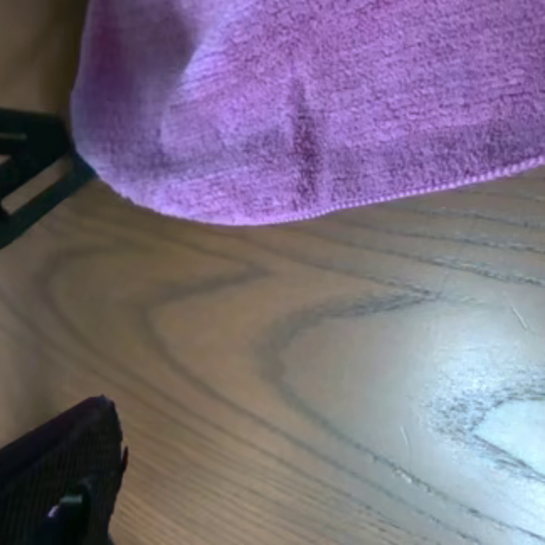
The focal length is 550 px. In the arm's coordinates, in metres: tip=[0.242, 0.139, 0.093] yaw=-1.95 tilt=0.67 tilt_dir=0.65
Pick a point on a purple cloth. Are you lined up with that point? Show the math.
Purple cloth: at (323, 74)
Where the gripper would land if lowered vertically: (528, 317)
Gap right in the image ~ -0.081 m
Gap up in the image ~ 0.087 m
Image right, in the arm's axes = (cos(yaw), sin(yaw)) = (cos(-1.95), sin(-1.95)) = (-0.370, -0.929)
Image up, in the arm's axes = (-sin(yaw), cos(yaw)) = (0.929, -0.370)
Move = gap right * image right + gap up * image up = -0.081 * (-0.370, -0.929) + 0.087 * (0.929, -0.370) = (0.111, 0.043) m
Target = tip + move = (0.242, 0.139) + (0.111, 0.043) = (0.353, 0.182) m
Length of the move = sqrt(0.111**2 + 0.043**2) = 0.119 m
Lined up (within 0.02 m)? 0.119 >= 0.02, so no
